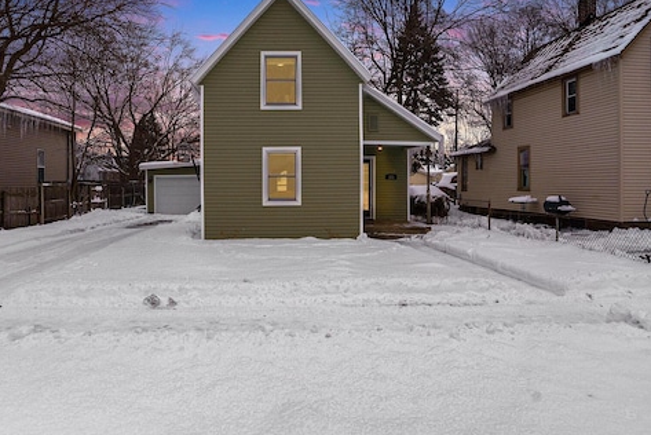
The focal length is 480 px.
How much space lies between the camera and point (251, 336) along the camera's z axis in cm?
523

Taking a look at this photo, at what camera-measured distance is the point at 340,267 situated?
905cm

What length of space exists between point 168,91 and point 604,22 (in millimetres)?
26567

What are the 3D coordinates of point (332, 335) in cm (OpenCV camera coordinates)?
(6, 129, 538)

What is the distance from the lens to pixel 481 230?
1583 cm

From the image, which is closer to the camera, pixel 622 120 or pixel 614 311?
pixel 614 311

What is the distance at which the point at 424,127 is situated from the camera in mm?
15240

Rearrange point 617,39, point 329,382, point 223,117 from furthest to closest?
point 617,39 > point 223,117 > point 329,382

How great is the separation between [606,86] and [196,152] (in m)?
27.5

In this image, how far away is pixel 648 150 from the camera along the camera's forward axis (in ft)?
49.8

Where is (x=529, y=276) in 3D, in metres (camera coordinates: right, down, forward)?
(3.48, 0.99, 8.68)

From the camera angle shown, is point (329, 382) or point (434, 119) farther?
point (434, 119)

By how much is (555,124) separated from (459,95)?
50.9 feet

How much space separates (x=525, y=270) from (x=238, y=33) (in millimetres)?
9210

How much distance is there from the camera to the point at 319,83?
43.4ft

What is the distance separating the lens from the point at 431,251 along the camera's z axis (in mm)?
11839

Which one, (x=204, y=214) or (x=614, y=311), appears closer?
(x=614, y=311)

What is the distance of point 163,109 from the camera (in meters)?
34.3

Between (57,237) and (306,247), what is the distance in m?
7.89

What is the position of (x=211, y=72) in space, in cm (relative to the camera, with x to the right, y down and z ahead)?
(-316, -401, 1279)

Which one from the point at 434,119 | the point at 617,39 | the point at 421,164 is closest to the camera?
the point at 617,39

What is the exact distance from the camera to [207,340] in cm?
506

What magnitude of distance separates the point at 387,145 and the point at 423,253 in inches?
223
